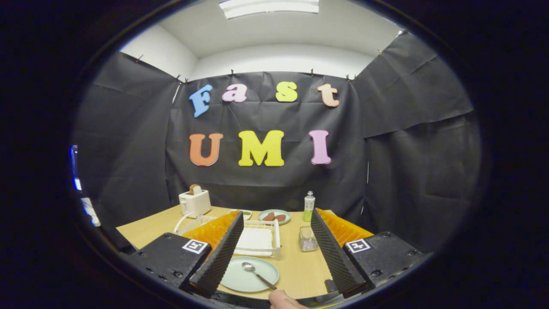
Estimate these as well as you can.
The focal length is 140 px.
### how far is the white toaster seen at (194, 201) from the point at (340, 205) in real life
103.9 cm

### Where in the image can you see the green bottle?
(309, 207)

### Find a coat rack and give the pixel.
Not in this picture

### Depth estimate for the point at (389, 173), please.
71.4 cm

